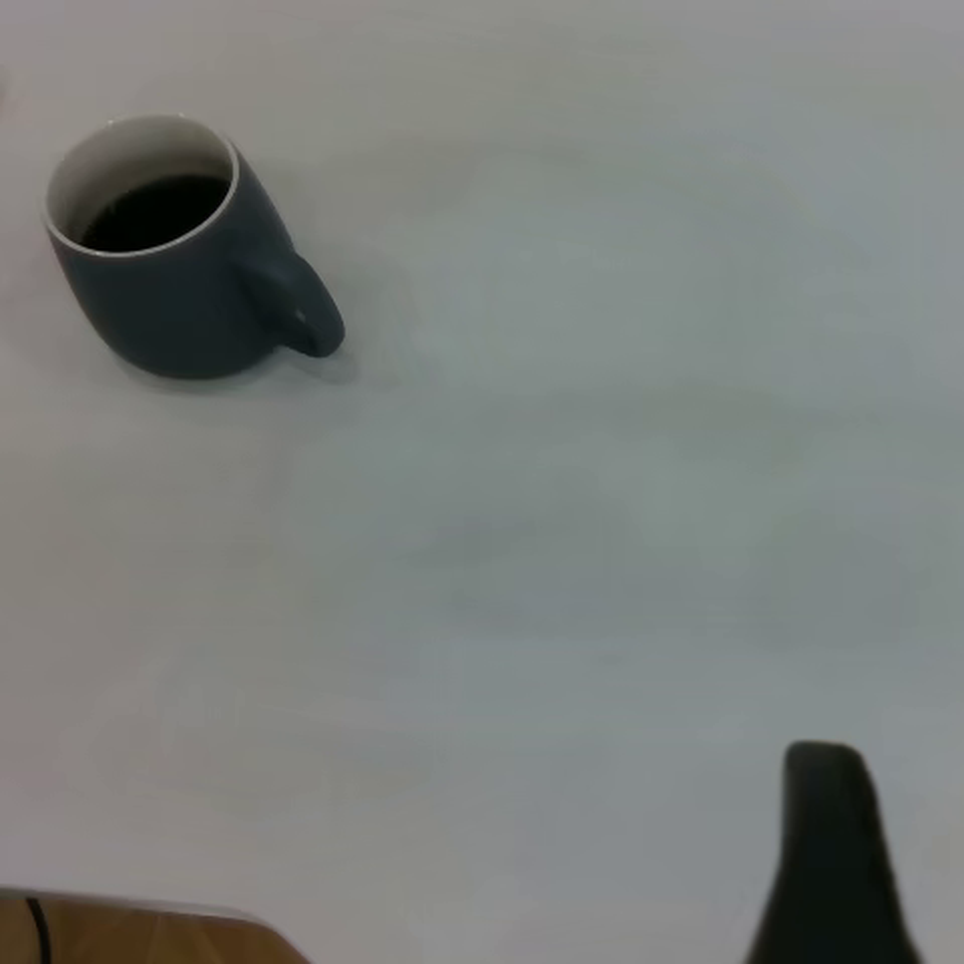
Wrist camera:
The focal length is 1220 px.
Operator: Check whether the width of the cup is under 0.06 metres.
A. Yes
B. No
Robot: B
